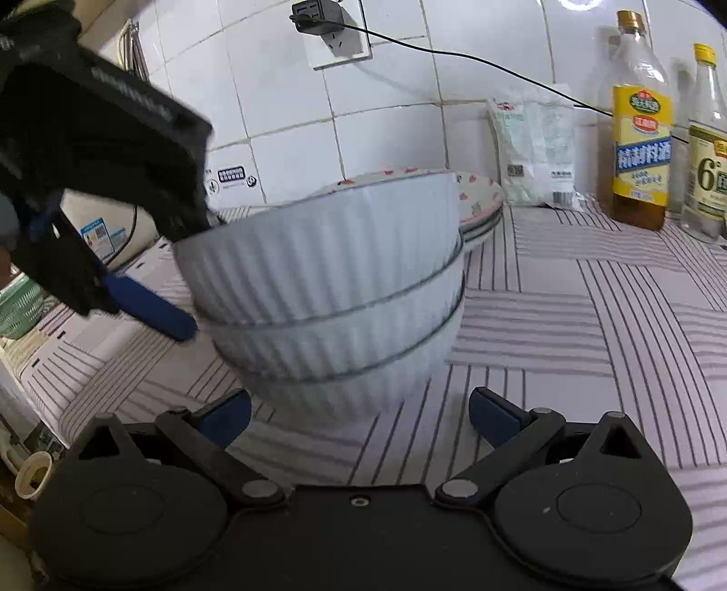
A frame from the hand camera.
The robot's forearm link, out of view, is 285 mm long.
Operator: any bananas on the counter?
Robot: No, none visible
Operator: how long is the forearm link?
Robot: 285 mm
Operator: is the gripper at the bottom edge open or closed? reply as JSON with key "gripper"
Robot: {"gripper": "open"}
Operator: Measure the straight-line distance from the spot at column 480, row 275 to the wall socket near column 336, row 32. In mm, please. A rough figure will do.
Robot: ~372 millimeters
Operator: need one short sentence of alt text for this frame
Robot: A stack of ribbed pale bowls sits on a striped surface in front of a white tiled wall.
